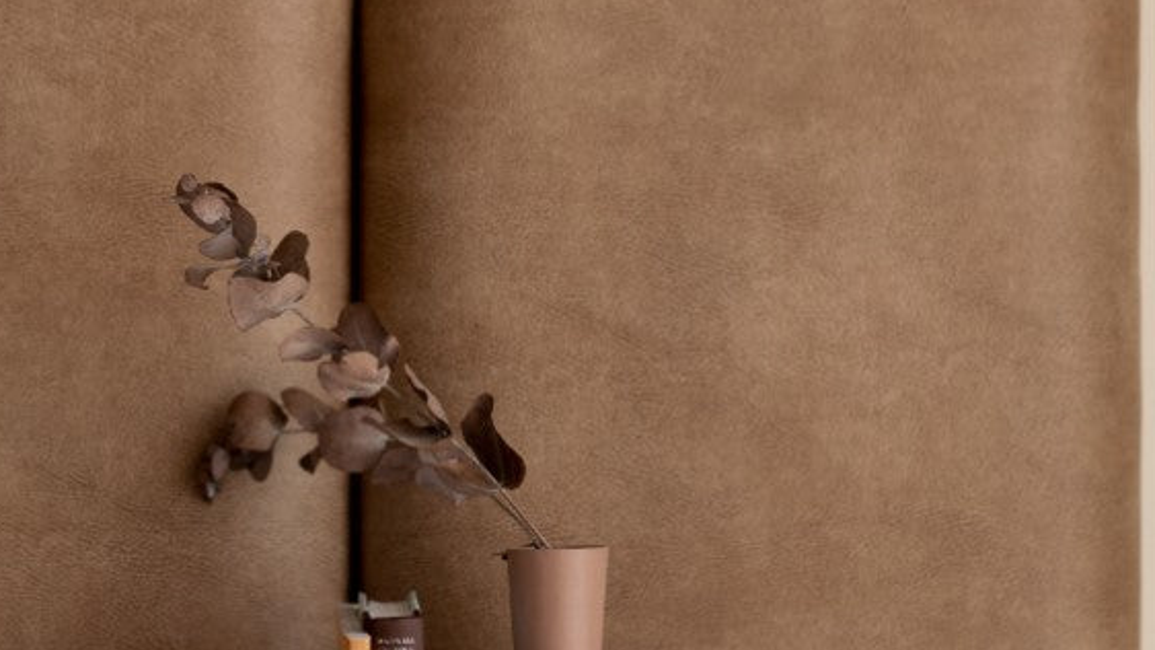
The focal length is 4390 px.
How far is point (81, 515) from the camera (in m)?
2.032
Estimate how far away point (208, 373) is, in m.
2.036
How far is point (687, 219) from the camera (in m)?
2.040
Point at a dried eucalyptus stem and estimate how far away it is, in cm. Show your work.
Position in the image: (340, 379)
Edges: (175, 200), (543, 544)
Apparent size = √((543 − 175)² + (544 − 200)²) = 504 px
True size ≈ 22.1 cm
Distance = focal length × true size / apparent size = 4390 × 22.1 / 504 = 192.5 cm
